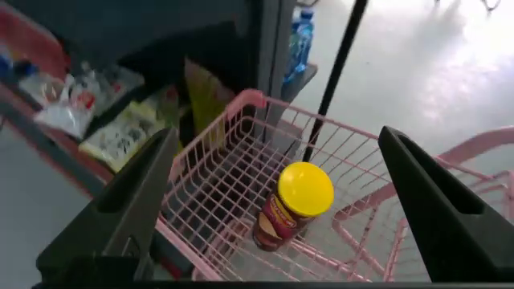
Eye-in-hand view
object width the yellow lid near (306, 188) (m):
0.071
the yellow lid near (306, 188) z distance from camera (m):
0.331
